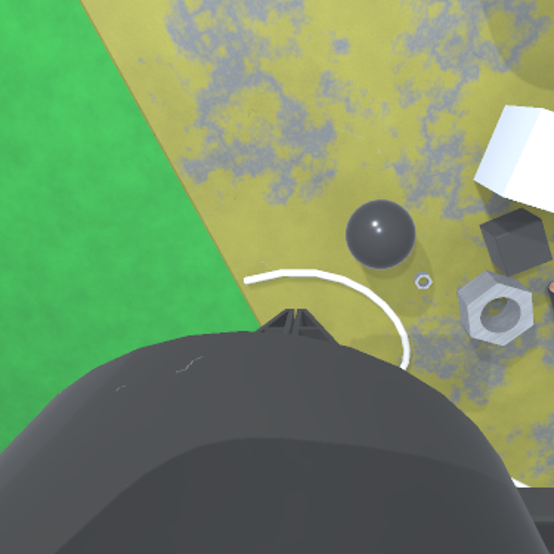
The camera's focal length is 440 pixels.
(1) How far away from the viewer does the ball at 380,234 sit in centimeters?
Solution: 22.9
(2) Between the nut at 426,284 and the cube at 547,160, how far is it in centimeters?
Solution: 10.2
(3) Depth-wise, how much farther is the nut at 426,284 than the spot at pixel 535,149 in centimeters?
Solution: 7.6
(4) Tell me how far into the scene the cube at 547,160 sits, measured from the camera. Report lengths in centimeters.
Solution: 20.1
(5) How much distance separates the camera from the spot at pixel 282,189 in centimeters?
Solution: 26.3
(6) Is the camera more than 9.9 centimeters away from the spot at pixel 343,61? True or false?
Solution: True.
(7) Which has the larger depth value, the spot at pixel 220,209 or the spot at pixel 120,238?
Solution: spot at pixel 120,238
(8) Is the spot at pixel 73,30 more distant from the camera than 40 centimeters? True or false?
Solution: True.
